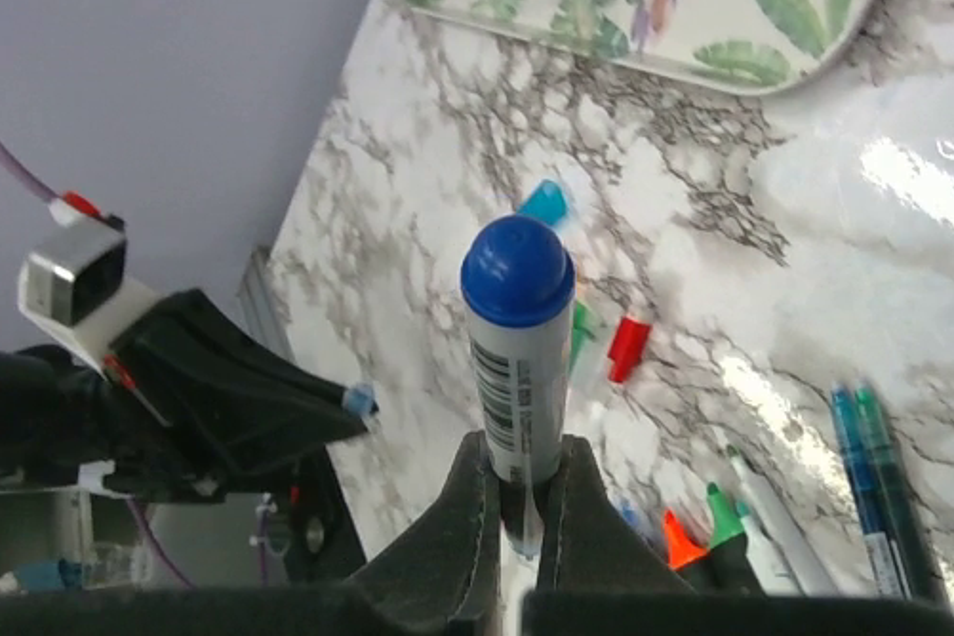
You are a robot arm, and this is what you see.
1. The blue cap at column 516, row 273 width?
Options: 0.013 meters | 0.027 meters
0.013 meters
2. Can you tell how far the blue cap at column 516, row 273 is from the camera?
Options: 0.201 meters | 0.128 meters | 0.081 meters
0.081 meters
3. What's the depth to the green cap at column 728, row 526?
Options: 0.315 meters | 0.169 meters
0.315 meters
